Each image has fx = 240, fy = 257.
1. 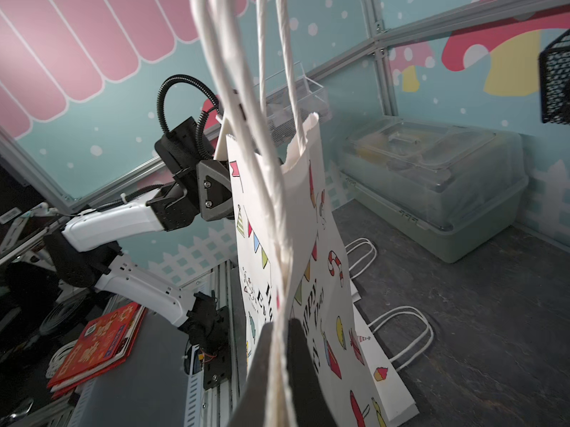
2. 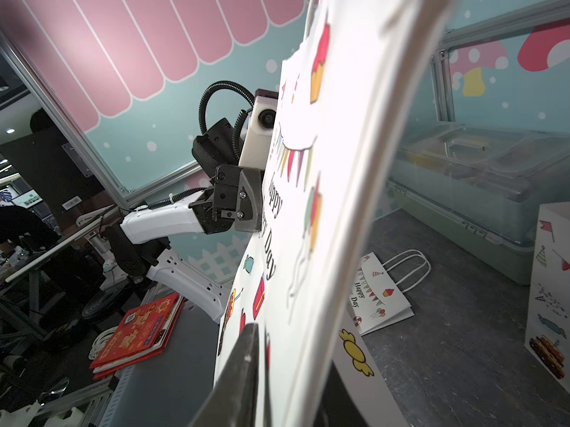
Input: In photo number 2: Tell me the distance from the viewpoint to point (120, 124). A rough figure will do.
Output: roughly 0.66 metres
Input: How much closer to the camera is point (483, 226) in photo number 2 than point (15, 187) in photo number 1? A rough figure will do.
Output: 0.21 metres
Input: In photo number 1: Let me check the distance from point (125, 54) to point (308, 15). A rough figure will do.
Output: roughly 0.49 metres
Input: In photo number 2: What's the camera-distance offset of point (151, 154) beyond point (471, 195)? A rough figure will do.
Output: roughly 0.21 metres
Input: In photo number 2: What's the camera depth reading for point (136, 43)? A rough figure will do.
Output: roughly 0.59 metres
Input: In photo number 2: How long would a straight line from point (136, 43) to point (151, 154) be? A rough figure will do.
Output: roughly 0.27 metres
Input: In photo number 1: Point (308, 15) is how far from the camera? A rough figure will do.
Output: roughly 0.65 metres
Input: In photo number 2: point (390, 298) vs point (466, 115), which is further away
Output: point (466, 115)
